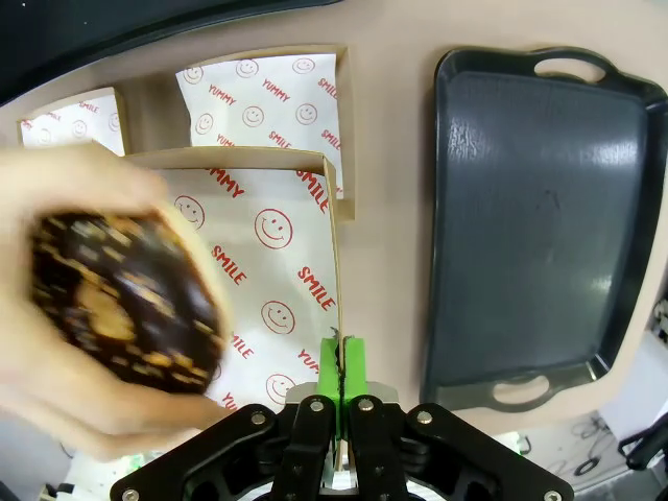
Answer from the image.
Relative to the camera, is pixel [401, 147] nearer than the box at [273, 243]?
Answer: No
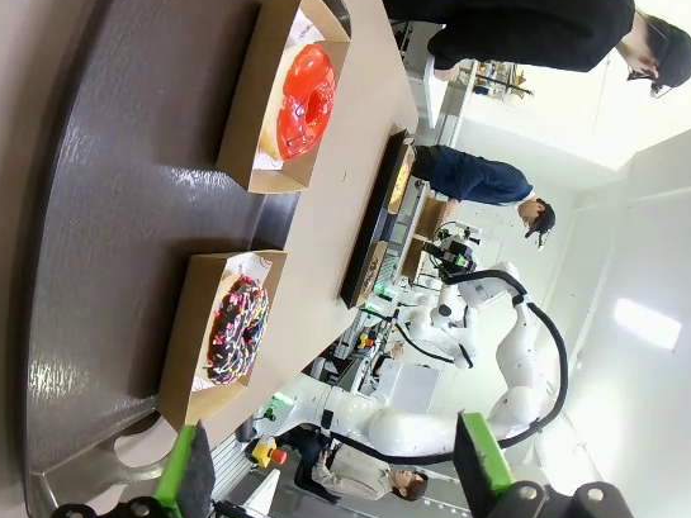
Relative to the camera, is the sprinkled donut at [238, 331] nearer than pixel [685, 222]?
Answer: Yes
